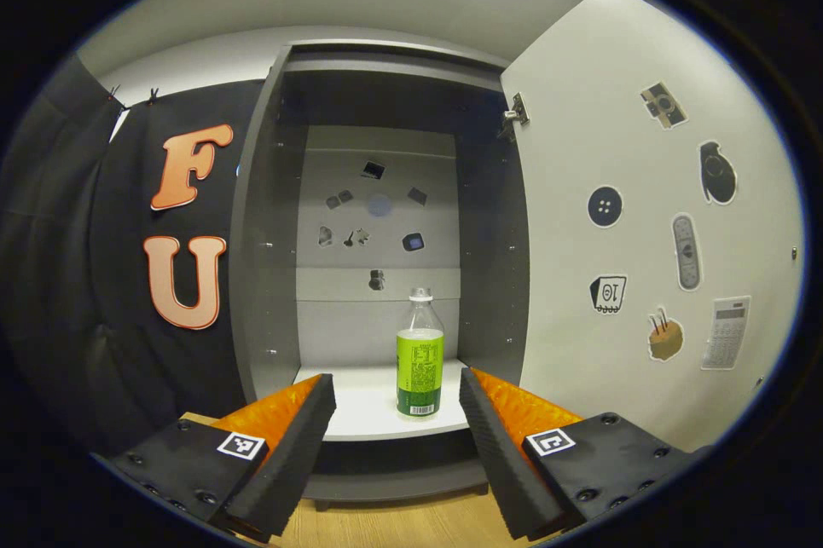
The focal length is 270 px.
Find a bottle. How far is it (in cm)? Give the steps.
Pixel: (420, 340)
Edge pixels: (397, 352), (443, 352)
Apparent size = 443 - 397 = 46 px
Actual size: about 6.0 cm
Depth = focal length * actual size / apparent size = 270 * 6.0 / 46 = 35.2 cm
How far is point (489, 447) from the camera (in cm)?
7.5
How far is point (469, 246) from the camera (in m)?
0.565
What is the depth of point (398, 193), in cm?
61.6
